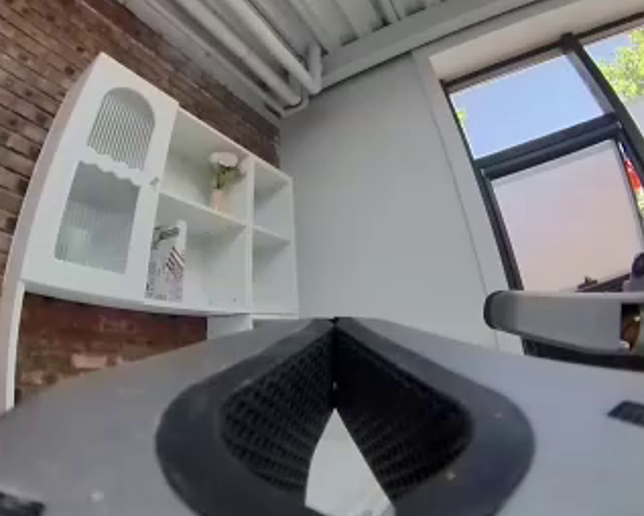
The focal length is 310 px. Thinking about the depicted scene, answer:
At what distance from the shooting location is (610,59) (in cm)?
125.7

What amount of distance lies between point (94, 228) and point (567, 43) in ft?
8.928

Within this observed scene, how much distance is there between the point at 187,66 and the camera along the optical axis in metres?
1.444

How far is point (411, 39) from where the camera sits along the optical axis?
5.237 feet

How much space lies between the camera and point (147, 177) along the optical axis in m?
0.837

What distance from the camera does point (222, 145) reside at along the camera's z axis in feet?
3.954

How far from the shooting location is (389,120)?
67.79 inches

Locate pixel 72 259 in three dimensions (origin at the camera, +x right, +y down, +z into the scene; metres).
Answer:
(-0.632, 0.043, 0.685)

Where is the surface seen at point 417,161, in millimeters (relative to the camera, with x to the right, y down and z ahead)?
(536, -517, 1593)

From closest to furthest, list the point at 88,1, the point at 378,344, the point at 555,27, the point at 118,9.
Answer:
the point at 378,344
the point at 88,1
the point at 118,9
the point at 555,27

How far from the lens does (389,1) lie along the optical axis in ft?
4.885

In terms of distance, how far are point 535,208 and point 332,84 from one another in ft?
5.260

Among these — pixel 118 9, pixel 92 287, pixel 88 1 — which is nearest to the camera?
pixel 92 287

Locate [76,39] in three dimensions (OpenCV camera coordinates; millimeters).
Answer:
(-1073, -824, 866)

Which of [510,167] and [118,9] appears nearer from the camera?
[118,9]

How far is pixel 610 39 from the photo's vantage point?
1240 millimetres

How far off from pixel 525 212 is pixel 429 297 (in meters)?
0.778

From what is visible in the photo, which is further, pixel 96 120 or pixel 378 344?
pixel 96 120

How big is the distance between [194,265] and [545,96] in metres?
2.278

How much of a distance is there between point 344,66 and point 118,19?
144.6 cm

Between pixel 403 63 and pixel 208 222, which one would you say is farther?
pixel 403 63

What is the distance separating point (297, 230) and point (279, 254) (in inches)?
18.41

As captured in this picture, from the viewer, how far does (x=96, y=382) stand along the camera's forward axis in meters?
0.070
